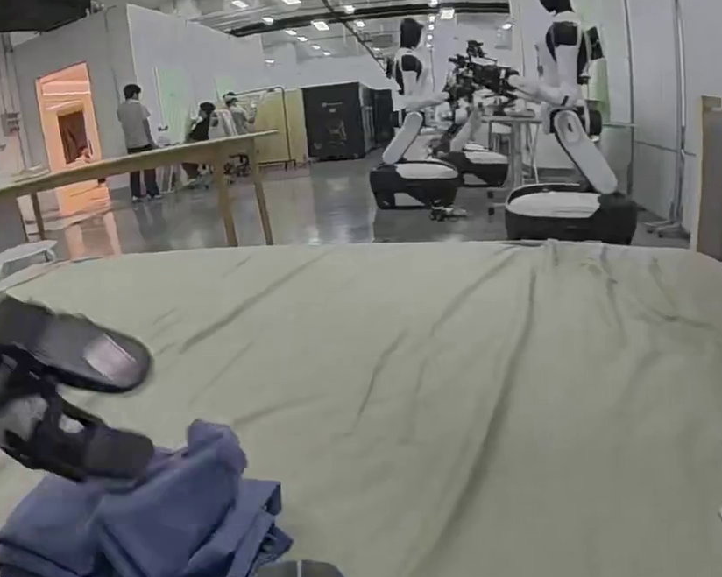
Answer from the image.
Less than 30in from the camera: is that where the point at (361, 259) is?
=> no
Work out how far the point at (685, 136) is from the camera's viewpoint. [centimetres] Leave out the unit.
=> 278.0
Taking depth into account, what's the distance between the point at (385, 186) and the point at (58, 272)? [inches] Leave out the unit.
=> 117.6
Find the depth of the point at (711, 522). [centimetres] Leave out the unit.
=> 32.1
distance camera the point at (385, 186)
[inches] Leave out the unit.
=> 155.8
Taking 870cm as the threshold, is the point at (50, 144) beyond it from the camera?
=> no
